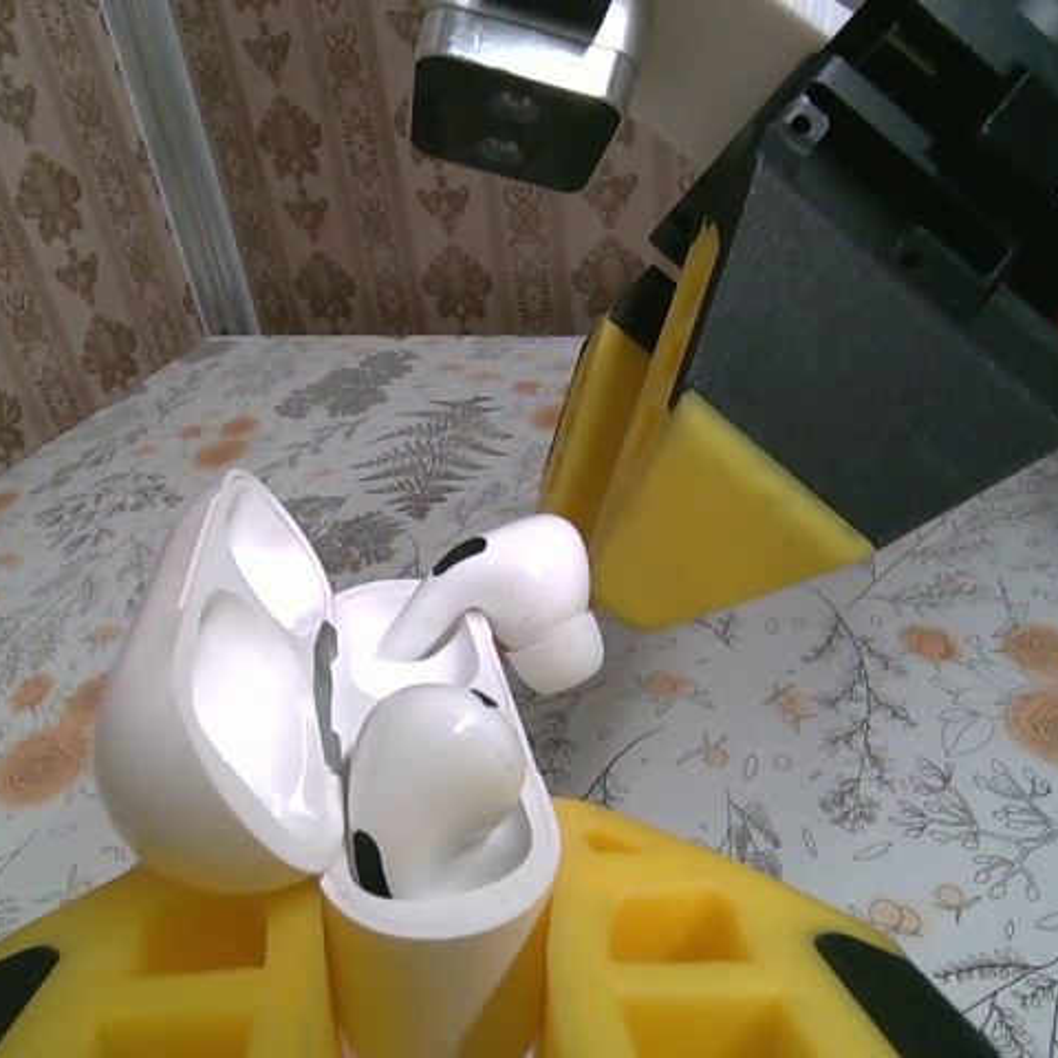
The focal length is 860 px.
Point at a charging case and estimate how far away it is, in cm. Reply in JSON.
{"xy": [219, 783], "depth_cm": 5.9}
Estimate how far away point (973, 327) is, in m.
0.125
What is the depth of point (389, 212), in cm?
75.7
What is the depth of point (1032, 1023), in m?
0.224
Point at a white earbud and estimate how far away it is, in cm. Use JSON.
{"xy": [439, 754], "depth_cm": 7.0}
